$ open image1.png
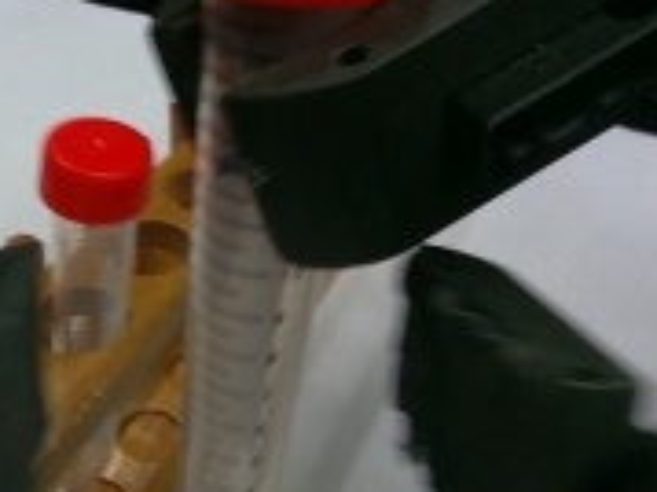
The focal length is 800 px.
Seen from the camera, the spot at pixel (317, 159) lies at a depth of 7.6cm.
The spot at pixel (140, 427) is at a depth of 23.2cm.
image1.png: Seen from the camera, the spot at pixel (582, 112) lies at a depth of 8.9cm.
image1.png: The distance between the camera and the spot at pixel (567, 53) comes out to 8.3cm.
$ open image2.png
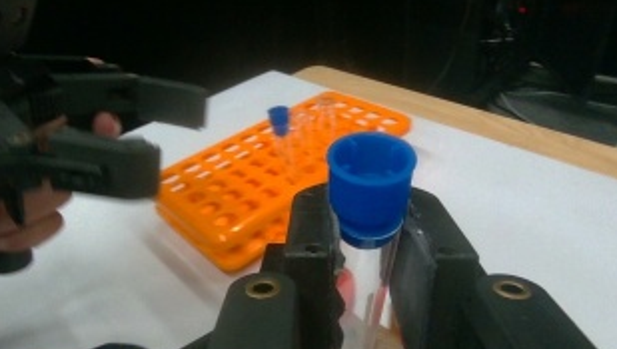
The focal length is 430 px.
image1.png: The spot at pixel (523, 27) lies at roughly 7.9cm from the camera.
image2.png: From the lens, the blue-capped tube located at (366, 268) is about 8.2cm away.
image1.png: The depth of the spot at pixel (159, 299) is 18.1cm.
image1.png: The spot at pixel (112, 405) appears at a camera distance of 16.3cm.
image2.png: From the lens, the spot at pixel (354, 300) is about 8.5cm away.
